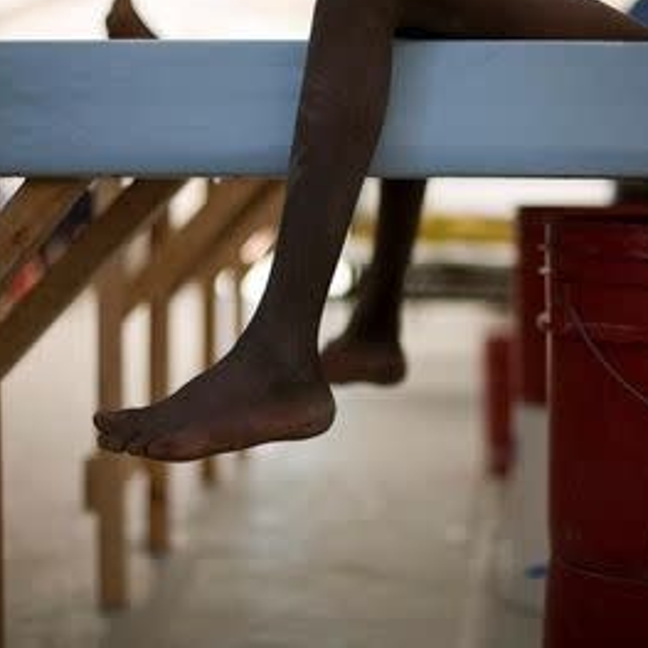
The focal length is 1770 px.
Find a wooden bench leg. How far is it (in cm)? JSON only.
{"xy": [112, 397], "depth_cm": 264.2}
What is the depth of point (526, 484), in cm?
275.1
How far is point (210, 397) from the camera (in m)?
1.763
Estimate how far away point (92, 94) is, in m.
1.877
